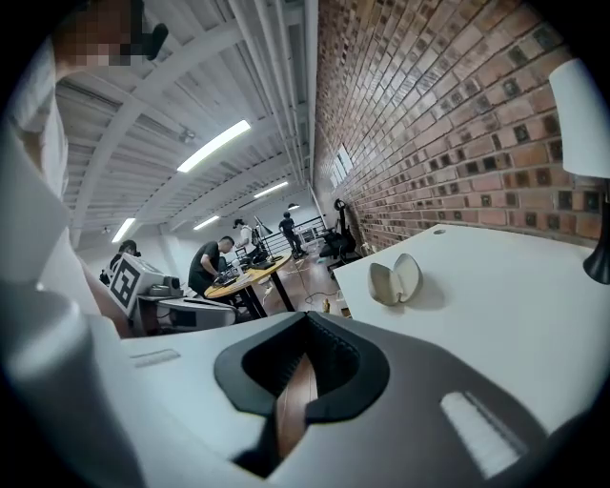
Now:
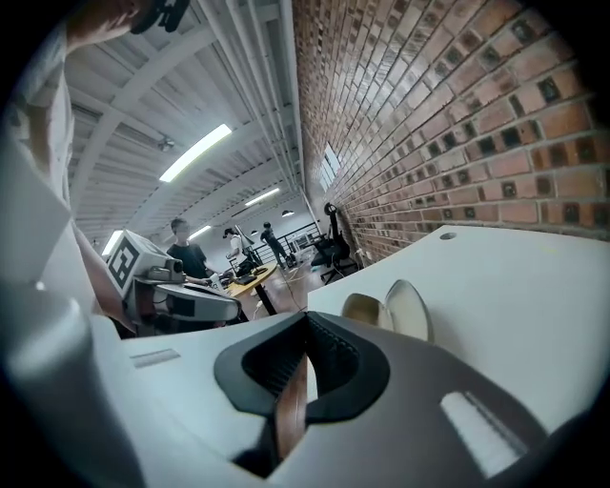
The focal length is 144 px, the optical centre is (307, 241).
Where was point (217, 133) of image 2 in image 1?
[237, 129]
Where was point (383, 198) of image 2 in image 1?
[390, 199]
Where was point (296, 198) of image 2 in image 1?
[303, 192]
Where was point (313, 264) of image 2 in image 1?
[321, 255]
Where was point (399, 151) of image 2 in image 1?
[407, 162]
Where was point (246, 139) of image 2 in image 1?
[260, 134]
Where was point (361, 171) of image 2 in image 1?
[373, 173]
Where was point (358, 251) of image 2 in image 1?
[364, 244]
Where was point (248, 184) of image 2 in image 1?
[257, 176]
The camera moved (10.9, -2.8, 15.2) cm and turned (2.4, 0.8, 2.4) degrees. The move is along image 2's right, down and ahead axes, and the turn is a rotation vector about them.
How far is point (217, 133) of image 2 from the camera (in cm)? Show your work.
In image 1: (237, 129)
Lens distortion: too large to triangulate
Depth by eye ≈ 127.2 cm
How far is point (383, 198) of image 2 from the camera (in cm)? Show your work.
In image 1: (390, 199)
Lens distortion: too large to triangulate
Depth by eye ≈ 82.8 cm
